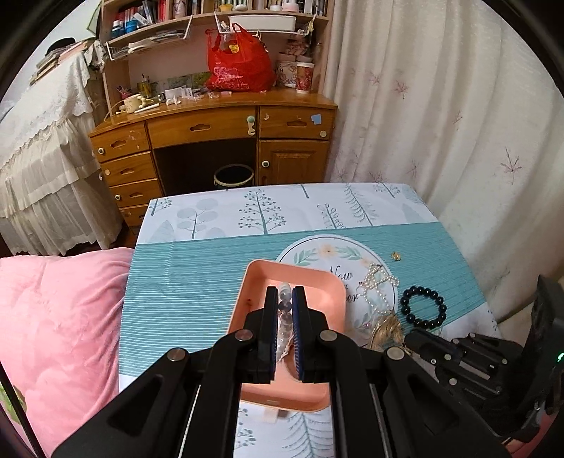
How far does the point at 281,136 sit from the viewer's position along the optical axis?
88.2 centimetres

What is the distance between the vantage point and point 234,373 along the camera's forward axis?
6.2 centimetres

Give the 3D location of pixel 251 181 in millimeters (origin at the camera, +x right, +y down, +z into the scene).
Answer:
(-163, -322, 1190)

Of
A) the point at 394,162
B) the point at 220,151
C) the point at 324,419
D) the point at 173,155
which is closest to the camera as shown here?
the point at 324,419

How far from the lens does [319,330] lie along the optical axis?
0.09m

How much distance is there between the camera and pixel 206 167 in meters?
1.26

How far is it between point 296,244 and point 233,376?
305mm

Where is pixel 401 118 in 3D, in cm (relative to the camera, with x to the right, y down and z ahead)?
(36.8, -36.7, 51.2)

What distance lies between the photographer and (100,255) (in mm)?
449

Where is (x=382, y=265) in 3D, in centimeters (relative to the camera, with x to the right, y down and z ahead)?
(17.4, 4.6, 33.9)

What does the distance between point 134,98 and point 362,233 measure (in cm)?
110.0

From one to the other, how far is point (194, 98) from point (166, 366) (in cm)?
107.8

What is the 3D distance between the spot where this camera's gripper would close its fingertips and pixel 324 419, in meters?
0.19

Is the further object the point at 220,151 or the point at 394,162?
the point at 220,151

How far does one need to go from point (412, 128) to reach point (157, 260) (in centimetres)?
70.7

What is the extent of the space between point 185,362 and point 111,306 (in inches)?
19.72

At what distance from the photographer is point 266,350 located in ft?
0.25

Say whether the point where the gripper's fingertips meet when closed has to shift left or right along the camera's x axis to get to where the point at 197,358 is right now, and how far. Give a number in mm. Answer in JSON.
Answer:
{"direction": "left", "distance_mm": 32}

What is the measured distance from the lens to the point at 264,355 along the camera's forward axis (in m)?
0.07

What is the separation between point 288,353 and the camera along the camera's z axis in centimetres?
23.9

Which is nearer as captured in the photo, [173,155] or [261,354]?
[261,354]

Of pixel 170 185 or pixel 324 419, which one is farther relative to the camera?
pixel 170 185

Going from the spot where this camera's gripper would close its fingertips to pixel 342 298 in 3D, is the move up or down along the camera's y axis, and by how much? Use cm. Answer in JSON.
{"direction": "down", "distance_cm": 3.9}

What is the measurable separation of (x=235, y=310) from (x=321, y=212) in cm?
26.0

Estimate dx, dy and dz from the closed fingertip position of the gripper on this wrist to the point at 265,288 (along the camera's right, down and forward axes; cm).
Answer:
(-2.2, 3.5, 17.2)

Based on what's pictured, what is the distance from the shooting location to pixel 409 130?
1.642ft

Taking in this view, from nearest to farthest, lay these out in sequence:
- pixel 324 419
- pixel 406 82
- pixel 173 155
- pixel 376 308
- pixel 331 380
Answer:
pixel 331 380 → pixel 324 419 → pixel 376 308 → pixel 406 82 → pixel 173 155
